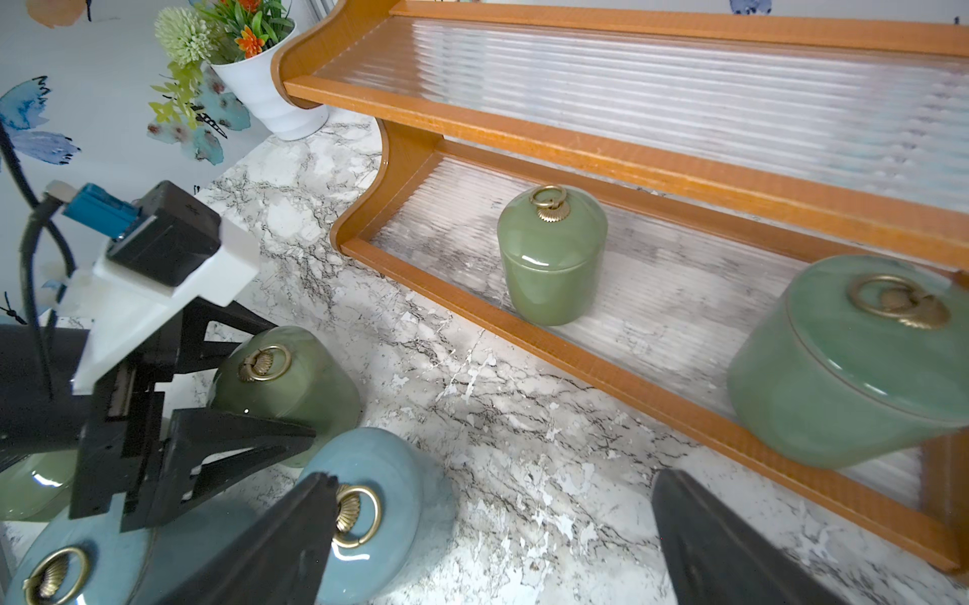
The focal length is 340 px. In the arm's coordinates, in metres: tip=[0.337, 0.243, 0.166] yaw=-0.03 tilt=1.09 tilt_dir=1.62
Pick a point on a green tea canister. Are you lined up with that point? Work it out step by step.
Green tea canister: pixel (288, 386)
Going straight down, the gripper lands at: (532, 533)
Error right in the image: about -0.142 m
Error up in the image: about 0.068 m
Image right, in the arm's axes = (cos(yaw), sin(yaw)) = (cos(-0.03), sin(-0.03)) = (1.000, -0.030)
Image up, in the arm's axes = (-sin(yaw), cos(yaw)) = (0.030, 1.000)
Move = error right * image right + error up * image up = -0.142 * (1.000, -0.030) + 0.068 * (0.030, 1.000) = (-0.140, 0.072) m
New position = tip + move = (0.337, 0.243) + (-0.140, 0.072) = (0.197, 0.315) m
Length of the move = sqrt((-0.140)^2 + 0.072^2) = 0.157 m
Lined up (within 0.02 m)? 0.157 >= 0.02, so no
